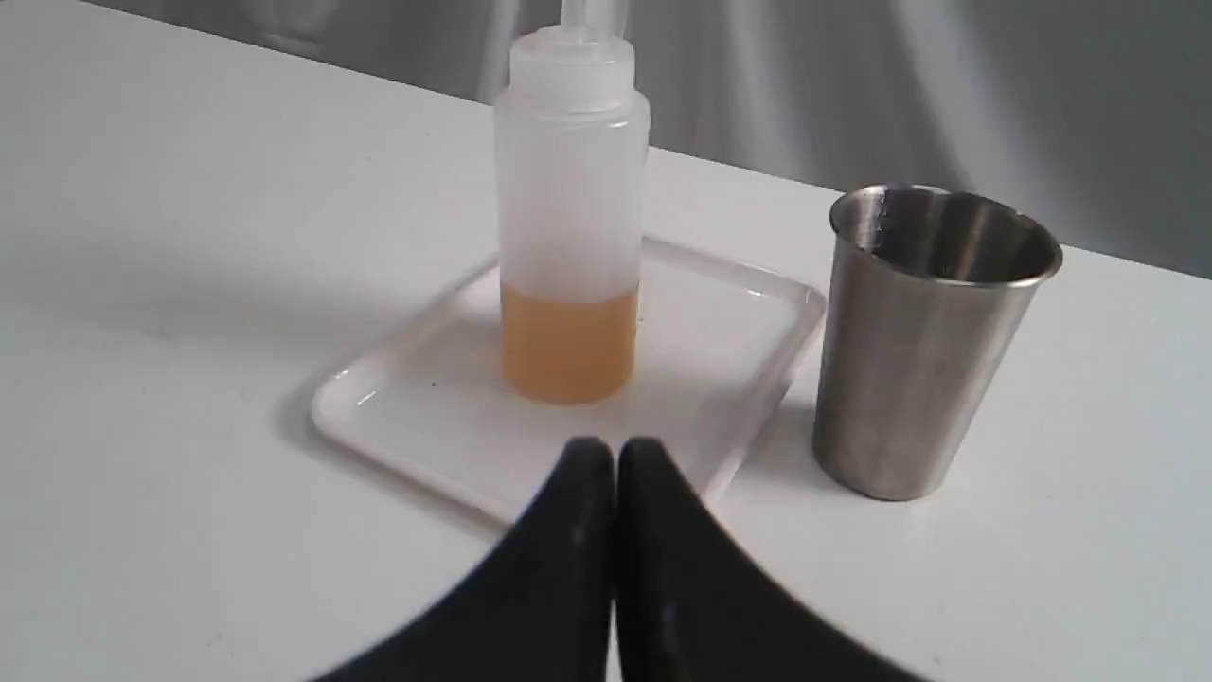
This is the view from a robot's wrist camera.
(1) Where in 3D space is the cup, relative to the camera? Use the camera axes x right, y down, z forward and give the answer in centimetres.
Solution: (14.7, -2.7, 37.2)
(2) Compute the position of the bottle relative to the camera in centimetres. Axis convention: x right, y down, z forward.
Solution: (-1.3, -8.2, 34.0)
